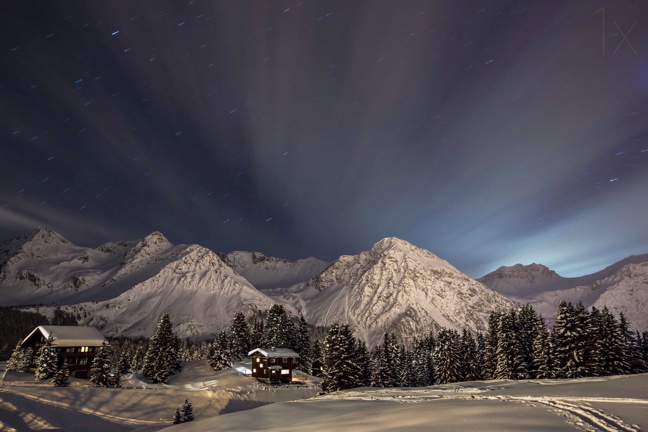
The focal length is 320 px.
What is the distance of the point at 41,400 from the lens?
2906 cm

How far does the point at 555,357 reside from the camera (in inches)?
1431

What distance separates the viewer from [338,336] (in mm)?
41375

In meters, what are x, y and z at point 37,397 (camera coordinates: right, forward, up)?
(-26.44, 29.70, -16.75)

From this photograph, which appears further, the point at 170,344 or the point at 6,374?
the point at 170,344

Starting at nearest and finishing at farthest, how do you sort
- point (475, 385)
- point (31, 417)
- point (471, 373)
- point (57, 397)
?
point (475, 385) < point (31, 417) < point (57, 397) < point (471, 373)

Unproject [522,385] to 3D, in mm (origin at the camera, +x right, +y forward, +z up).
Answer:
(10582, 17141, -9017)

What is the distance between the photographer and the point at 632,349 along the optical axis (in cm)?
4584

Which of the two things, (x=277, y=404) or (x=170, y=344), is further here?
(x=170, y=344)

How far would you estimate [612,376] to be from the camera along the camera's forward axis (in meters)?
18.8

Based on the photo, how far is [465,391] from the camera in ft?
53.1

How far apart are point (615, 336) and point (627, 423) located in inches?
1679

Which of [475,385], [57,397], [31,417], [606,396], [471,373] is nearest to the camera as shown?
[606,396]

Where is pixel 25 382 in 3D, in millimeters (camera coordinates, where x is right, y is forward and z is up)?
(-35658, 38531, -19898)

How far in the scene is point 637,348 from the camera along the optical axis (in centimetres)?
4797

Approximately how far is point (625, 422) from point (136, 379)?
2459 inches

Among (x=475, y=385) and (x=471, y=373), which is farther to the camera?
(x=471, y=373)

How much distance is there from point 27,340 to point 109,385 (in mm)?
23375

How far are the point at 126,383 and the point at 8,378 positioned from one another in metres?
13.5

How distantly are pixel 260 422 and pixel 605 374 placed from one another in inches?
1614

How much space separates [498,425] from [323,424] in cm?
493

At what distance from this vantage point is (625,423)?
6.73 metres

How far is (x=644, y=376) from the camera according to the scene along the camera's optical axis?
45.4 feet
